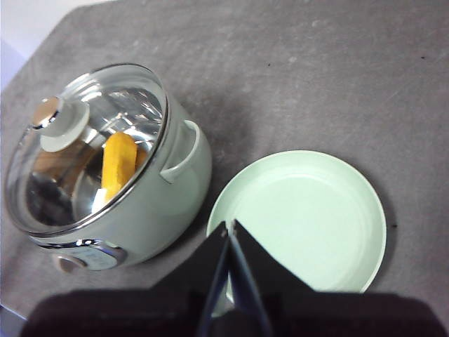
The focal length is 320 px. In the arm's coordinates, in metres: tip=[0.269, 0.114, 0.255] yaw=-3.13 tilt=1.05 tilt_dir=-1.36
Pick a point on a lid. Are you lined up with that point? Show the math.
Lid: at (71, 170)
Spot straight below the gripper: (307, 332)
Error right in the image ≈ -0.296 m
Error up in the image ≈ 0.211 m
Image right, in the arm's axes = (cos(yaw), sin(yaw)) = (cos(-3.13), sin(-3.13)) = (-1.000, -0.012)
Image up, in the arm's axes = (-sin(yaw), cos(yaw)) = (0.012, -1.000)
Move = error right × image right + error up × image up = -0.296 × (-1.000, -0.012) + 0.211 × (0.012, -1.000) = (0.299, -0.207) m
Target = tip + move = (0.269, 0.114) + (0.299, -0.207) = (0.568, -0.093) m
Distance to move = √(0.299² + (-0.207)²) = 0.364 m
Lined up (within 0.02 m)? 0.364 ≥ 0.02, so no
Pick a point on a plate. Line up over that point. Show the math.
Plate: at (309, 207)
Spot straight below the gripper: (307, 332)
Error right in the image ≈ 0.024 m
Error up in the image ≈ 0.130 m
Image right, in the arm's axes = (cos(yaw), sin(yaw)) = (cos(-3.13), sin(-3.13)) = (-1.000, -0.012)
Image up, in the arm's axes = (-sin(yaw), cos(yaw)) = (0.012, -1.000)
Move = error right × image right + error up × image up = 0.024 × (-1.000, -0.012) + 0.130 × (0.012, -1.000) = (-0.022, -0.130) m
Target = tip + move = (0.269, 0.114) + (-0.022, -0.130) = (0.247, -0.016) m
Distance to move = √((-0.022)² + (-0.130)²) = 0.132 m
Already lined up (within 0.02 m)? 0.132 ≥ 0.02, so no
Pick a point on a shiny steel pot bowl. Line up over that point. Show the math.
Shiny steel pot bowl: at (53, 179)
Spot straight below the gripper: (307, 332)
Error right in the image ≈ -0.301 m
Error up in the image ≈ 0.186 m
Image right, in the arm's axes = (cos(yaw), sin(yaw)) = (cos(-3.13), sin(-3.13)) = (-1.000, -0.012)
Image up, in the arm's axes = (-sin(yaw), cos(yaw)) = (0.012, -1.000)
Move = error right × image right + error up × image up = -0.301 × (-1.000, -0.012) + 0.186 × (0.012, -1.000) = (0.303, -0.182) m
Target = tip + move = (0.269, 0.114) + (0.303, -0.182) = (0.572, -0.068) m
Distance to move = √(0.303² + (-0.182)²) = 0.353 m
Already lined up (within 0.02 m)? 0.353 ≥ 0.02, so no
